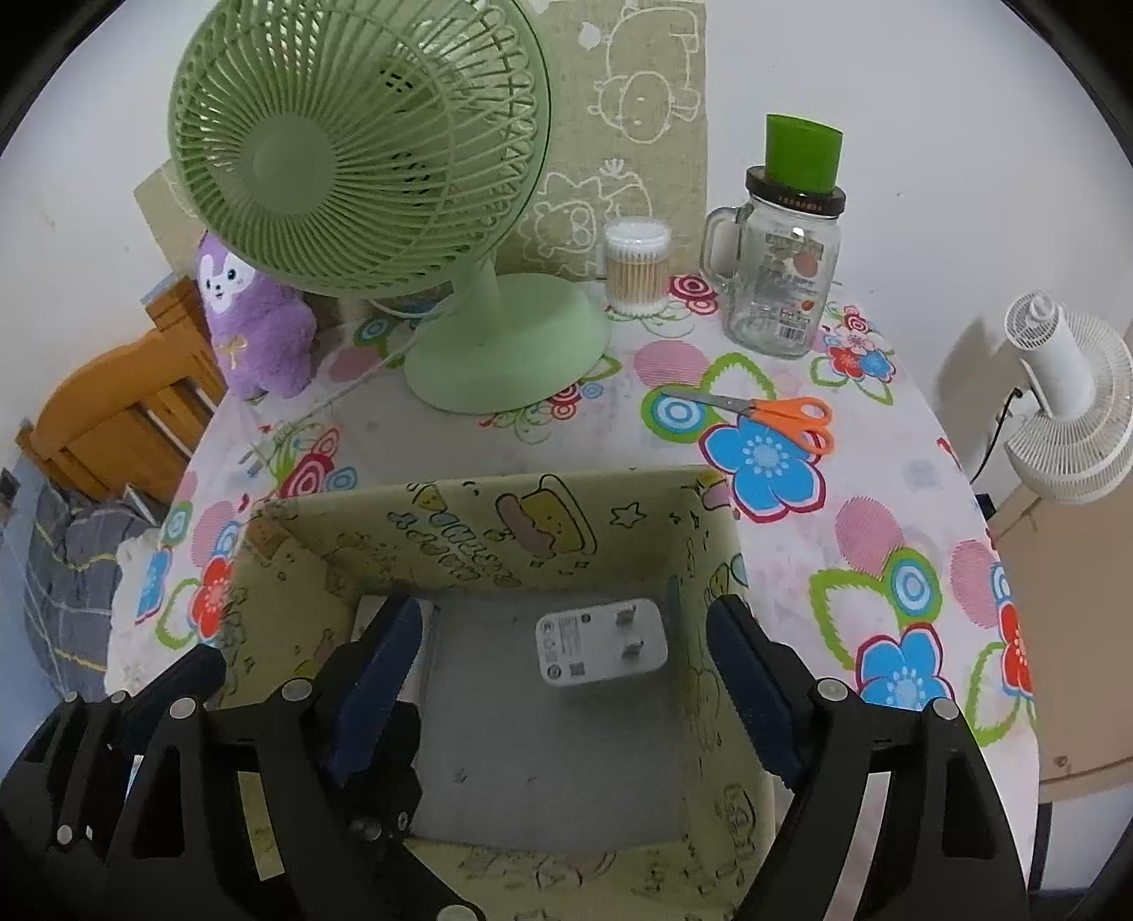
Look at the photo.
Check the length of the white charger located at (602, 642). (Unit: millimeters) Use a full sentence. At full length, the white charger located at (602, 642) measures close to 47 millimeters.
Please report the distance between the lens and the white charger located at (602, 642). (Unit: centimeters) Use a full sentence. From the viewpoint of this photo, the white charger located at (602, 642) is 15.3 centimeters away.
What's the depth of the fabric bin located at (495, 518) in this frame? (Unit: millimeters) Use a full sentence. The fabric bin located at (495, 518) has a depth from the camera of 164 millimeters.
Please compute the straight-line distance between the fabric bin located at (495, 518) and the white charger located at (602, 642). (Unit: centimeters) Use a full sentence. From the fabric bin located at (495, 518) to the white charger located at (602, 642) it is 6.1 centimeters.
